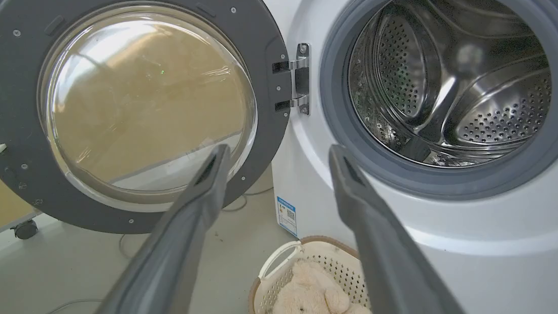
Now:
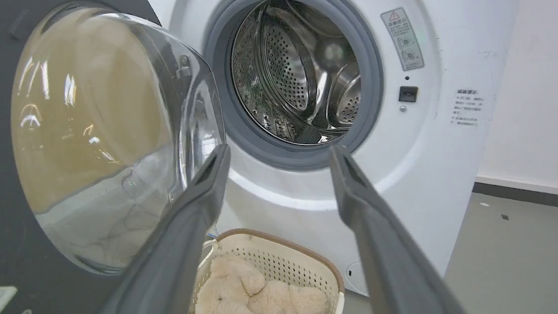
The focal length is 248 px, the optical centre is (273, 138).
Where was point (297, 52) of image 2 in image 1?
[420, 49]
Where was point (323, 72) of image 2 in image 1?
[450, 76]
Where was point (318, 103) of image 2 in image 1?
[433, 112]
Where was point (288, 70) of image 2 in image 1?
[403, 68]
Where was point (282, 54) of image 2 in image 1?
[399, 50]
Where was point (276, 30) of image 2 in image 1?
[398, 21]
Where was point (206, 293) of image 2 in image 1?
[287, 298]
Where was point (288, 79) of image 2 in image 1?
[401, 79]
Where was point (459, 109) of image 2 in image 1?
out of view
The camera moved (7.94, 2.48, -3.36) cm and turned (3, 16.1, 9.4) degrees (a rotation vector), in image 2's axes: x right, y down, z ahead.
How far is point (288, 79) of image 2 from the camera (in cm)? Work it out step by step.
In image 1: (401, 79)
Lens distortion: small
Without the rotation = (401, 79) rotated by (-3, -16.1, -9.4) degrees = (313, 85)
Shift in x = 313 - 288 = 25 px
Pixels from centre = 313 - 273 = 40 px
Depth = (focal length * move right - pixels from centre * move ahead) / shift = (248 * 7.94 - 40 * (-3.36)) / 25 = (1969.12 - (-134.4)) / 25 = 2103.52 / 25 = 84.1 cm
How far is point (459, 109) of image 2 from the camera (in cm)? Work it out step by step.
In image 1: out of view, so can't triangulate
Estimated depth: about 30.8 cm
